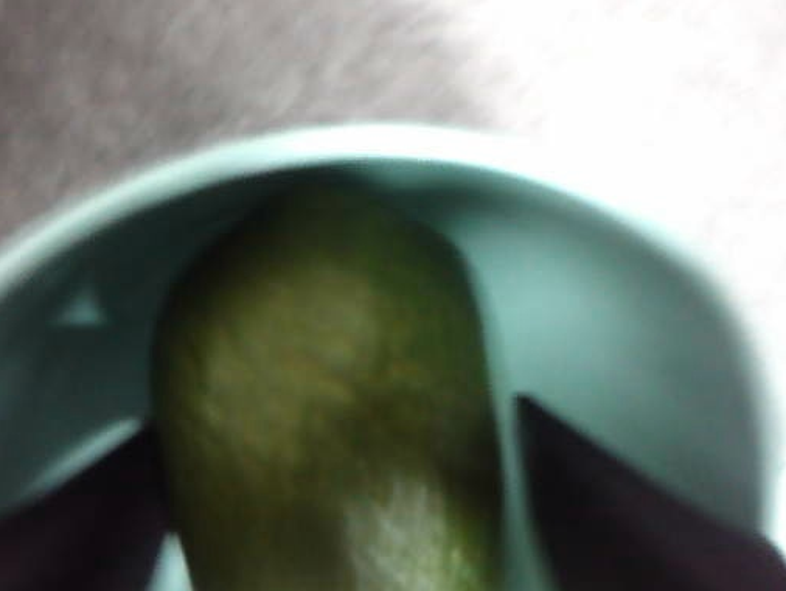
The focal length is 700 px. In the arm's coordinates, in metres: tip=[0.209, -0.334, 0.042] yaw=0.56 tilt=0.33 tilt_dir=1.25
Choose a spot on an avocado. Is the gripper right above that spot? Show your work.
Avocado: at (326, 402)
Where the gripper would land: (360, 416)
Error right in the image ≈ -0.012 m
Error up in the image ≈ 0.015 m
Image right, in the arm's axes = (cos(yaw), sin(yaw)) = (cos(0.56), sin(0.56)) = (0.847, 0.531)
Image up, in the arm's axes = (-sin(yaw), cos(yaw)) = (-0.531, 0.847)
Move = error right * image right + error up * image up = -0.012 * (0.847, 0.531) + 0.015 * (-0.531, 0.847) = (-0.018, 0.006) m
Goal = tip + move = (0.209, -0.334) + (-0.018, 0.006) = (0.191, -0.328) m
Distance to move = sqrt((-0.018)^2 + 0.006^2) = 0.019 m
Lined up (within 0.02 m)? 0.019 < 0.02, so yes
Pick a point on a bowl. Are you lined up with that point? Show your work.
Bowl: at (623, 293)
Where the gripper would land: (360, 416)
Error right in the image ≈ 0.067 m
Error up in the image ≈ 0.013 m
Image right, in the arm's axes = (cos(yaw), sin(yaw)) = (cos(0.56), sin(0.56)) = (0.847, 0.531)
Image up, in the arm's axes = (-sin(yaw), cos(yaw)) = (-0.531, 0.847)
Move = error right * image right + error up * image up = 0.067 * (0.847, 0.531) + 0.013 * (-0.531, 0.847) = (0.050, 0.047) m
Goal = tip + move = (0.209, -0.334) + (0.050, 0.047) = (0.259, -0.287) m
Distance to move = sqrt(0.050^2 + 0.047^2) = 0.069 m
Lined up (within 0.02 m)? 0.069 >= 0.02, so no
